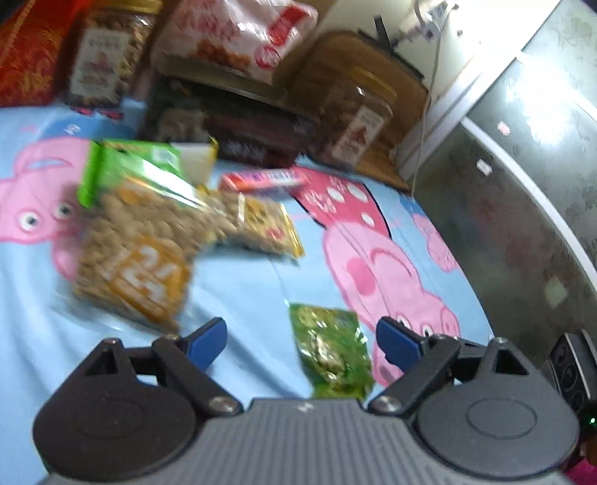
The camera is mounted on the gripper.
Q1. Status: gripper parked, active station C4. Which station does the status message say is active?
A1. The active station is C4.

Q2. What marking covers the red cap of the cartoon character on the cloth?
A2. White spots

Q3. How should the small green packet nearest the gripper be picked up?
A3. Close the fingers gently on its sides so the packet isn't torn or its contents crushed.

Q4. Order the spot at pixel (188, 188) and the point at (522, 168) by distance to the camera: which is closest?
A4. spot at pixel (188, 188)

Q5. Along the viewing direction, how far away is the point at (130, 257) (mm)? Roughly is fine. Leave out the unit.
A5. 138

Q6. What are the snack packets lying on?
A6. A light blue cartoon-print cloth

